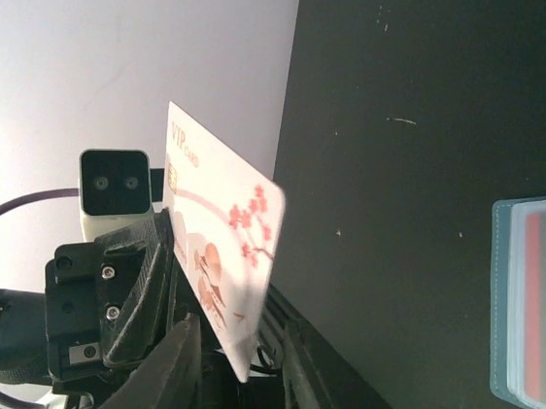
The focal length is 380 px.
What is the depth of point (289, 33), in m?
0.670
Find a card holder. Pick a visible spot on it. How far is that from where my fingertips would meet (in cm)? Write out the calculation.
Where the fingertips would meet: pixel (242, 340), depth ~ 9.6 cm
Card holder: pixel (519, 221), depth ~ 19.0 cm
Ahead = object depth - fingertip depth = 19.0 - 9.6 = 9.4 cm
Right of the fingertips ~ 14.3 cm
Down from the fingertips ~ -2.7 cm
Total distance = sqrt(ahead**2 + right**2 + down**2) = sqrt(9.4**2 + 14.3**2 + (-2.7)**2) = 17.3 cm
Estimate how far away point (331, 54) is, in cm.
45.9
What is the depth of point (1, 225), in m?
0.614
